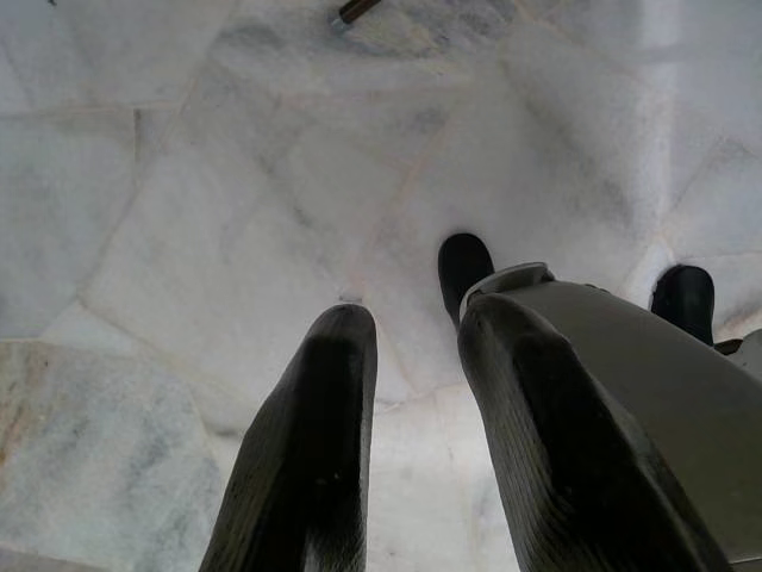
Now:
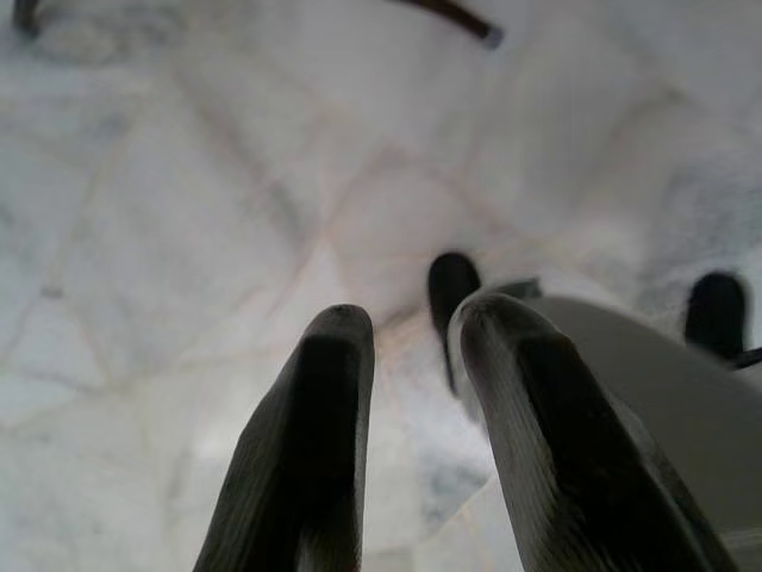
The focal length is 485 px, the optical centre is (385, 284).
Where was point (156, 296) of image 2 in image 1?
[37, 303]
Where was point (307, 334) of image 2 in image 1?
on the gripper
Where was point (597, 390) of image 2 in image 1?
on the gripper
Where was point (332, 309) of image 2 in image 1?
on the gripper
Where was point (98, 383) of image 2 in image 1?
out of view
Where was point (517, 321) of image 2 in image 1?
on the gripper
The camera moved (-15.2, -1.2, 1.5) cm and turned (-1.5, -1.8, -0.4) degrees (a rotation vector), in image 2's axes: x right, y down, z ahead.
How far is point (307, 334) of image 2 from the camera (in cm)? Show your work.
In image 1: it moves with the camera, so can't triangulate
Depth by eye ≈ 8.4 cm
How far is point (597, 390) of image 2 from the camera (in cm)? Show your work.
In image 1: it moves with the camera, so can't triangulate
Depth by eye ≈ 6.6 cm
